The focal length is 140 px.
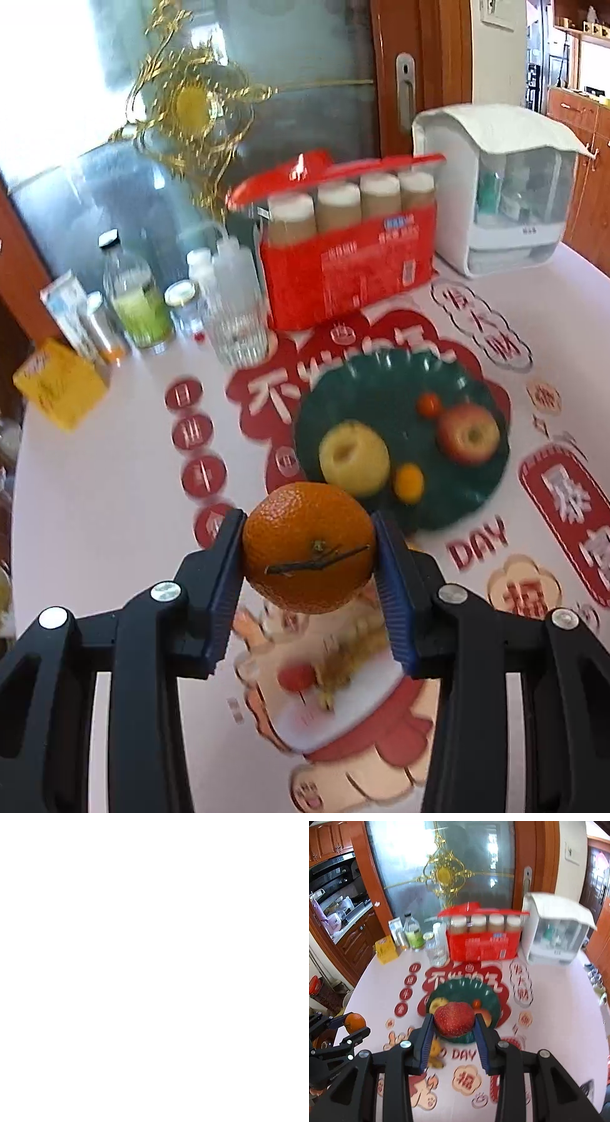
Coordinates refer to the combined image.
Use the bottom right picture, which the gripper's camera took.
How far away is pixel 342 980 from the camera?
3.797 feet

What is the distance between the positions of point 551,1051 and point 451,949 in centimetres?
52.8

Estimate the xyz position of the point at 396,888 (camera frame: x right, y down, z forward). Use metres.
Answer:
(-0.294, -0.407, 0.550)

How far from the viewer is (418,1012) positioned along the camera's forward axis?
466 mm

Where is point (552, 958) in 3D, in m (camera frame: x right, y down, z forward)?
(0.404, -0.064, 0.516)

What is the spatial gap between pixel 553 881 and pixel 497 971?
1.602 ft

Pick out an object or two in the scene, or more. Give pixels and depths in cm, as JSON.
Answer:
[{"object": "green plate", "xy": [490, 1004], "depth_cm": 44.9}, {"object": "red strawberry", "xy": [454, 1022], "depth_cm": 10.4}]

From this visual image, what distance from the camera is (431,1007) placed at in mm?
424

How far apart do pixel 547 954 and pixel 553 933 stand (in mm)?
88

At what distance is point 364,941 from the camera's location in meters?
1.391

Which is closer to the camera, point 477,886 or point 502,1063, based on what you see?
point 502,1063

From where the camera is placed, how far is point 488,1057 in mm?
69

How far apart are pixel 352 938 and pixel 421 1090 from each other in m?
1.553

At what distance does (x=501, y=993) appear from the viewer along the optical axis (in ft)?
1.618

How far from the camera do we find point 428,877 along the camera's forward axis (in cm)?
50.9

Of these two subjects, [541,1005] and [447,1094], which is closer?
[447,1094]

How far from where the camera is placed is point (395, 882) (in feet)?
1.710
